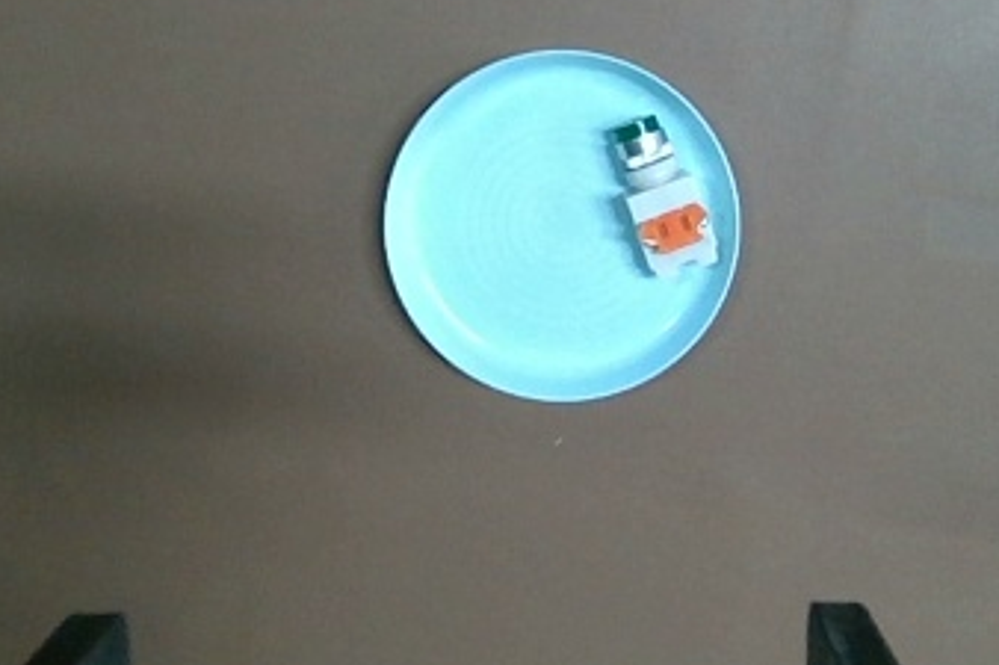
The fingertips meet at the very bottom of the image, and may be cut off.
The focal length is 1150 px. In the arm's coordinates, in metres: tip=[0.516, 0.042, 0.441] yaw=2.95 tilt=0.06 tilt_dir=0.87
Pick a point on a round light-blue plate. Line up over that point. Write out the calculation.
Round light-blue plate: at (512, 234)
Where the gripper would land: (555, 199)
Offset right in the image ≈ -0.022 m
Offset up in the image ≈ -0.019 m
Image right, in the arm's axes = (cos(yaw), sin(yaw)) = (cos(2.95), sin(2.95)) = (-0.982, 0.190)
Image up, in the arm's axes = (-sin(yaw), cos(yaw)) = (-0.190, -0.982)
Move = offset right × image right + offset up × image up = -0.022 × (-0.982, 0.190) + (-0.019) × (-0.190, -0.982) = (0.025, 0.014) m
Goal = tip + move = (0.516, 0.042) + (0.025, 0.014) = (0.541, 0.056) m
Length of the move = √(0.025² + 0.014²) = 0.029 m
Lined up to begin with (within 0.02 m)? 0.029 ≥ 0.02, so no
